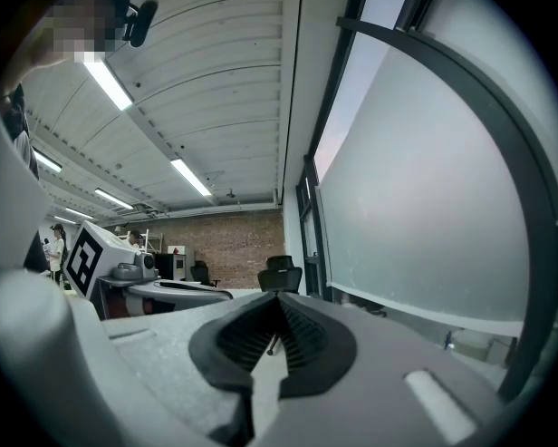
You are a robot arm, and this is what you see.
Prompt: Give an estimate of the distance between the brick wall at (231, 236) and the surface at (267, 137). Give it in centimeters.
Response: ~267 cm.

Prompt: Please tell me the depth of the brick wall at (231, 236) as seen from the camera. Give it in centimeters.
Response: ~363 cm.

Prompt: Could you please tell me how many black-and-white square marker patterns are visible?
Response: There is one black-and-white square marker pattern visible.

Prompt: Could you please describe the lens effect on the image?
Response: Strong fisheye distortion with dark corners.

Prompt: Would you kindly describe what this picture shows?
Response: A wide-angle view from a gripper with black ribbed fingers shows an indoor workspace with a brick wall at the back, a white ceiling with strip lights, and large dark-framed windows on the right.

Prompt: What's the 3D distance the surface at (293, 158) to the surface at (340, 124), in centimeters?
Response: ~113 cm.

